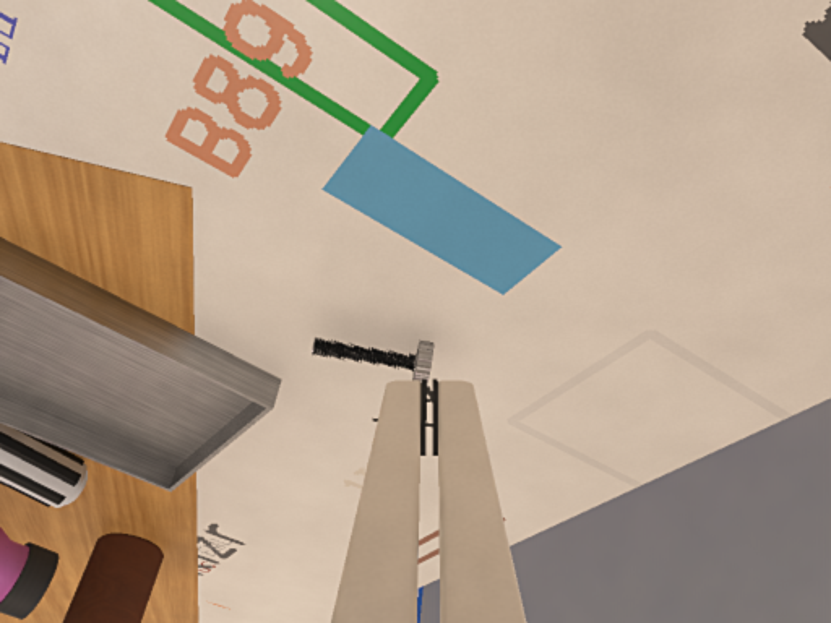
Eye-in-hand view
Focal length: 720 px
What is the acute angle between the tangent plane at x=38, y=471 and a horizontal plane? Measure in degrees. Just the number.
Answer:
52
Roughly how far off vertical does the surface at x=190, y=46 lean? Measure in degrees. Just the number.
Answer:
90
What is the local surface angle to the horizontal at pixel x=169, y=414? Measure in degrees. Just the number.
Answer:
0
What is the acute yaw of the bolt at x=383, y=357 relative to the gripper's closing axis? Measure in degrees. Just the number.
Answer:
9
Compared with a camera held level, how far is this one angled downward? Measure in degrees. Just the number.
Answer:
42
